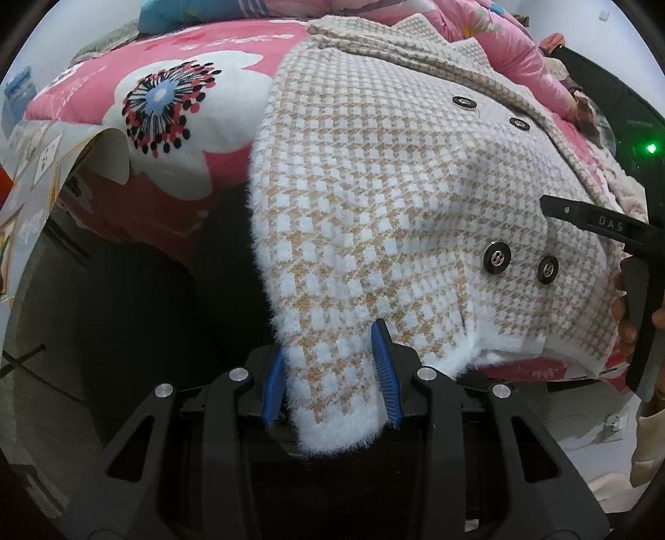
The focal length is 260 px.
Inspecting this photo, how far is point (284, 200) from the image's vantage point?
126mm

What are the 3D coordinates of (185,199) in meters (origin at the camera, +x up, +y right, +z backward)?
(0.072, -0.163, -0.242)

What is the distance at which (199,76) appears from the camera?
180 mm

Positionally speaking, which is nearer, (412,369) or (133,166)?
(412,369)

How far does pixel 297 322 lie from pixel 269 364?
0.078 ft

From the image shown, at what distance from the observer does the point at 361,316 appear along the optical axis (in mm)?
118

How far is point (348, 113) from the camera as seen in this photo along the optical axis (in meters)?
0.172

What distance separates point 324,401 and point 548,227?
0.226 meters

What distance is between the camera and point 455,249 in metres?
0.169

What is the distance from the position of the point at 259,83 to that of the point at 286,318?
0.693 feet

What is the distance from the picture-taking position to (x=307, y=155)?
0.488ft

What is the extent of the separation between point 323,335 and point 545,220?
21.2 cm

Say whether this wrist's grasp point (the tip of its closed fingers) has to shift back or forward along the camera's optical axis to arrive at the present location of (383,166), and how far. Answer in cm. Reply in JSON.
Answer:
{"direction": "forward", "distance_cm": 3.1}

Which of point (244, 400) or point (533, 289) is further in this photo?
point (533, 289)

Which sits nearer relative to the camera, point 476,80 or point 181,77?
point 181,77

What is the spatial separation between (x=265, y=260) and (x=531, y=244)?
0.208 m

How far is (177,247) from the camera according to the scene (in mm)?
348

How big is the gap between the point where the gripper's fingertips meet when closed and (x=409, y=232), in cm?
6.8

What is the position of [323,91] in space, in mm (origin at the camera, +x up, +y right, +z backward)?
(144, -9, -177)

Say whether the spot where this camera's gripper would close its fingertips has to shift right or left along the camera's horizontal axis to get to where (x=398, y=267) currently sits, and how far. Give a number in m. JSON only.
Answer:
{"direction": "right", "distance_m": 0.034}

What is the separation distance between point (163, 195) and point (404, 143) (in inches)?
10.45

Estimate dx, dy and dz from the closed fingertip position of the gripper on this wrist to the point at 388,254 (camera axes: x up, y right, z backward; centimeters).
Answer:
(4.0, 2.9, -0.1)

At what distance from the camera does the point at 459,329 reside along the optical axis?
140mm

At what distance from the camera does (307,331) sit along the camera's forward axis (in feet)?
0.341

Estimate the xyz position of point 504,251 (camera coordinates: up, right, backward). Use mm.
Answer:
(11, 137, -172)

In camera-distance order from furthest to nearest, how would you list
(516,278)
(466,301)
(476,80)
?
(476,80), (516,278), (466,301)

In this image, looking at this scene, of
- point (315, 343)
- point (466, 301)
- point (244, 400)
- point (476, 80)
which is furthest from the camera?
point (476, 80)
